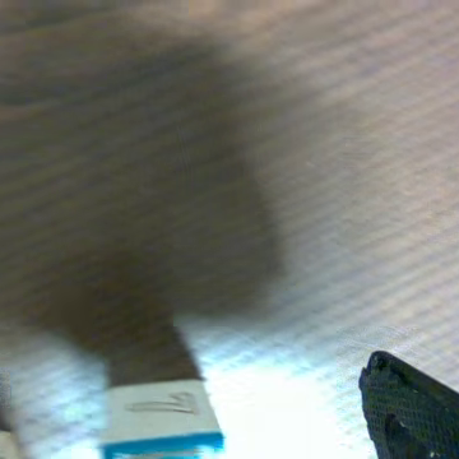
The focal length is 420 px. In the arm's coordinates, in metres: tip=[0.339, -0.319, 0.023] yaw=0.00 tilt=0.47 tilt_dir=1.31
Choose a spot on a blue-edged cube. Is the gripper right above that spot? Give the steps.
Blue-edged cube: at (162, 415)
Where the gripper would land: (160, 342)
Error right in the image ≈ -0.001 m
Error up in the image ≈ -0.016 m
Image right, in the arm's axes = (cos(yaw), sin(yaw)) = (cos(0.00), sin(0.00)) = (1.000, 0.000)
Image up, in the arm's axes = (-sin(yaw), cos(yaw)) = (0.000, 1.000)
Move = error right × image right + error up × image up = -0.001 × (1.000, 0.000) + (-0.016) × (0.000, 1.000) = (-0.001, -0.016) m
Goal = tip + move = (0.339, -0.319) + (-0.001, -0.016) = (0.338, -0.335) m
Length of the move = √((-0.001)² + (-0.016)²) = 0.016 m
Lined up (within 0.02 m)? 0.016 < 0.02, so yes
